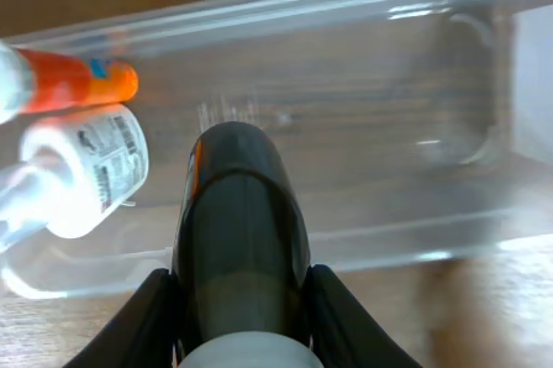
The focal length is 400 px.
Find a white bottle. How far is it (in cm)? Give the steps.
Position in the image: (78, 172)
Edges: (20, 150), (88, 233)
Size in pixels = √((88 - 20)² + (233 - 150)²) = 107 px
Real size ≈ 5.3 cm
Distance = focal length × real size / size in pixels = 400 × 5.3 / 107 = 19.8 cm
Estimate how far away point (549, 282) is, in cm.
29.7
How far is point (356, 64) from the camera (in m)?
0.28
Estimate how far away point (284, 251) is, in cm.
8.7
